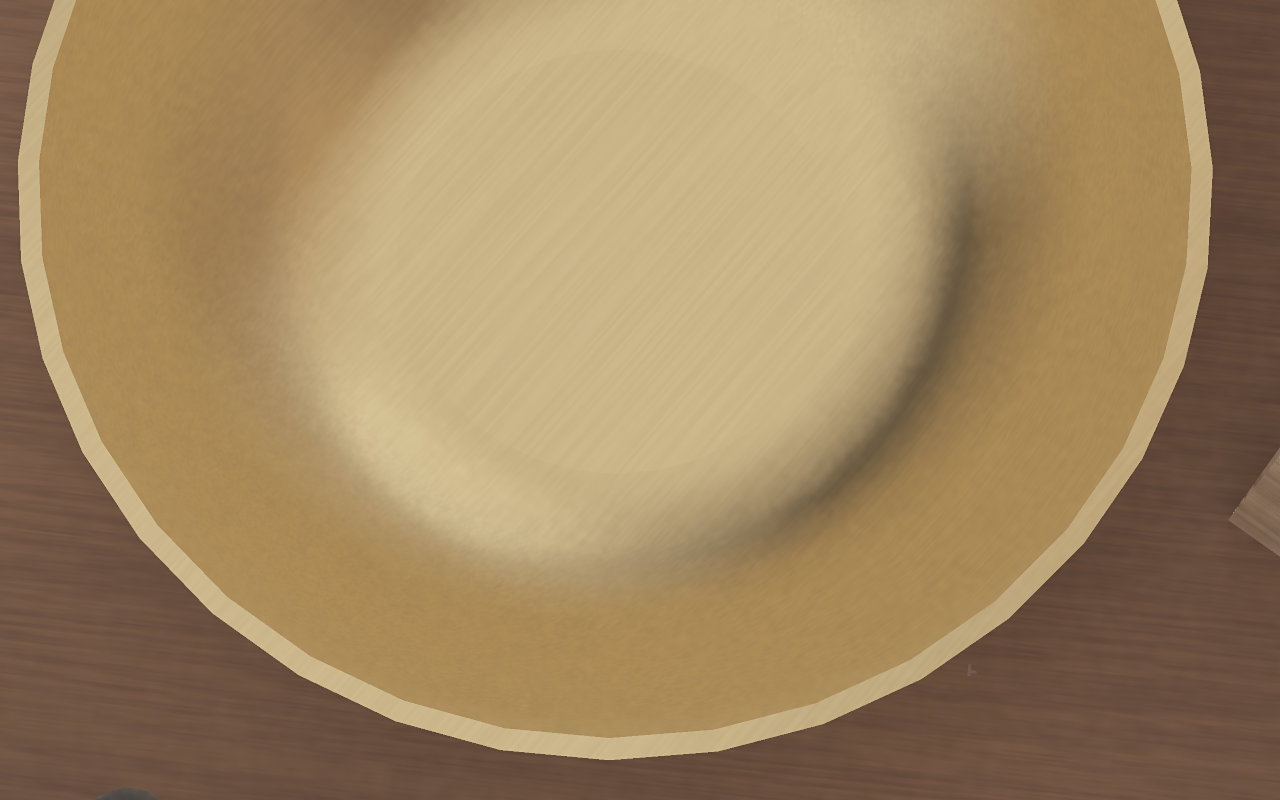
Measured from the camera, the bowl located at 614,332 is 0.49 metres away.
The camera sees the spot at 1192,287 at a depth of 0.45 metres.
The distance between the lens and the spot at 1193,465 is 0.49 metres.
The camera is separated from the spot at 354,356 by 0.49 metres.
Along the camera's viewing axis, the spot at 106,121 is 0.47 metres out.
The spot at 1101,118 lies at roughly 0.48 metres from the camera.
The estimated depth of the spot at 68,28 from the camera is 0.46 metres.
